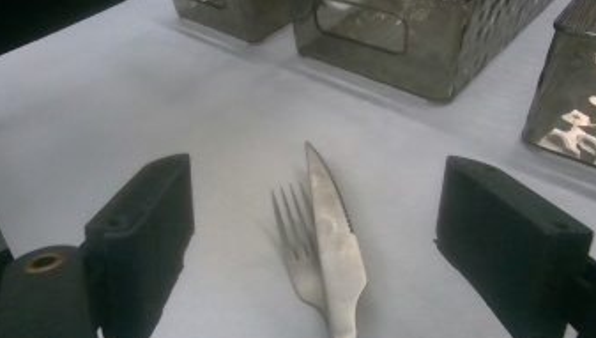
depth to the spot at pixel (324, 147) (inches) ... 10
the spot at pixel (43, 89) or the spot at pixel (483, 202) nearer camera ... spot at pixel (483, 202)
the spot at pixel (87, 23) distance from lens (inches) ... 19
